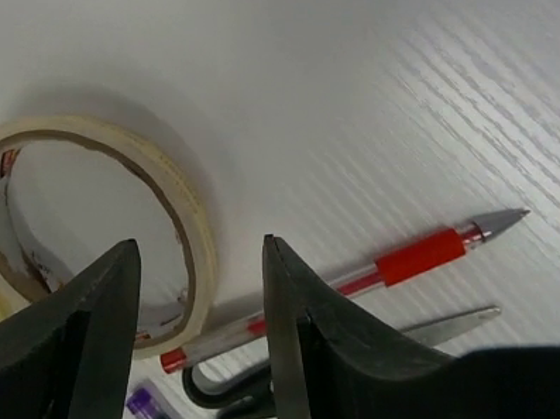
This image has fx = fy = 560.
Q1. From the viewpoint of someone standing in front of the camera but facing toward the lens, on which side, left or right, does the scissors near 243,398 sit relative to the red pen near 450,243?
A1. right

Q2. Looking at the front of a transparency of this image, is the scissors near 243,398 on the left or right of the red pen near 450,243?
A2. left

